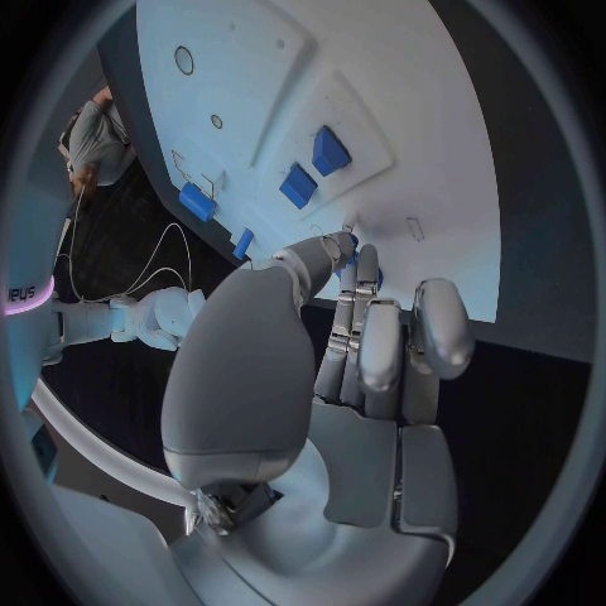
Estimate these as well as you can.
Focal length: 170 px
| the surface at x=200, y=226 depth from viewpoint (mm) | 473 |
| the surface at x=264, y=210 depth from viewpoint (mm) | 200 |
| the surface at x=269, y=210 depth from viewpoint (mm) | 194 |
